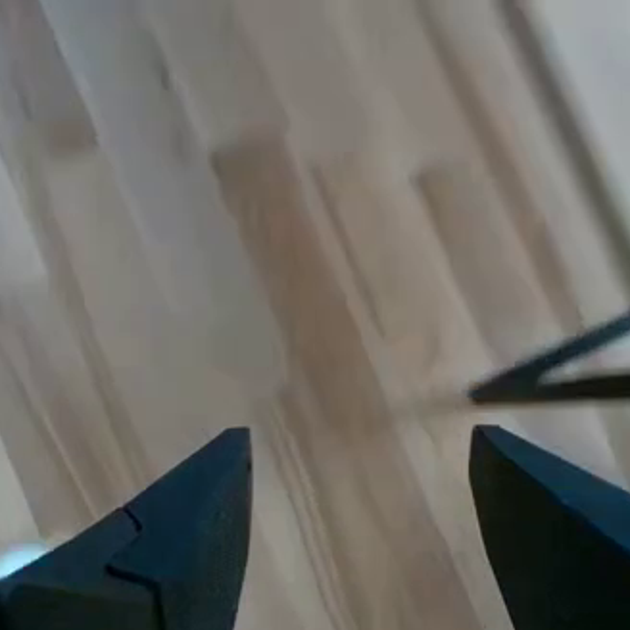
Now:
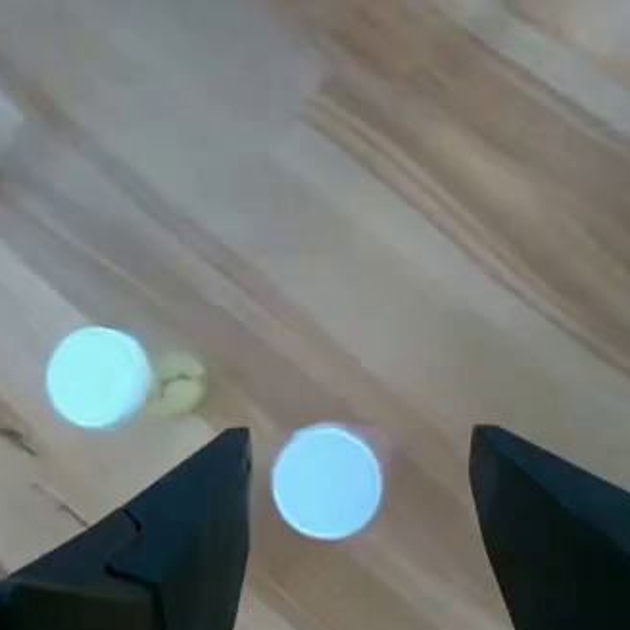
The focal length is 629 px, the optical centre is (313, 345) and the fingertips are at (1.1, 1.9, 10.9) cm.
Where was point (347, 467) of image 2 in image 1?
out of view
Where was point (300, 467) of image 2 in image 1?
out of view
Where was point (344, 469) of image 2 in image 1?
out of view
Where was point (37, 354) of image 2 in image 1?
out of view
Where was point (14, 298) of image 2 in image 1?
out of view
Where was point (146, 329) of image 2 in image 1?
[53, 495]
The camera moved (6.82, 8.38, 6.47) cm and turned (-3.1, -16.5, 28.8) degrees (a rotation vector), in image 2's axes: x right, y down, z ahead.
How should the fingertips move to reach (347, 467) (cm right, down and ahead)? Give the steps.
Same point in image 1: out of view, so can't triangulate
Depth ≈ 14.8 cm
Right of the camera = (x - centre x) · depth / focal length = (347 - 313) · 14.8 / 629 = 0.8 cm
Down from the camera = (y - centre y) · depth / focal length = (467 - 345) · 14.8 / 629 = 2.9 cm
Offset = (right, down, depth) - fingertips = (0.8, 2.9, 14.8) - (1.1, 1.9, 10.9) = (-0.3, 1.0, 3.9) cm
Is that point where the fingertips would close? no
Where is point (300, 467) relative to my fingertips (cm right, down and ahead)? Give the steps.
Same point in image 1: out of view, so can't triangulate
Depth ≈ 15.0 cm
Right of the camera = (x - centre x) · depth / focal length = (300 - 313) · 15.0 / 629 = -0.3 cm
Down from the camera = (y - centre y) · depth / focal length = (467 - 345) · 15.0 / 629 = 2.9 cm
Offset = (right, down, depth) - fingertips = (-0.3, 2.9, 15.0) - (1.1, 1.9, 10.9) = (-1.4, 1.0, 4.1) cm
Is that point where the fingertips would close? no
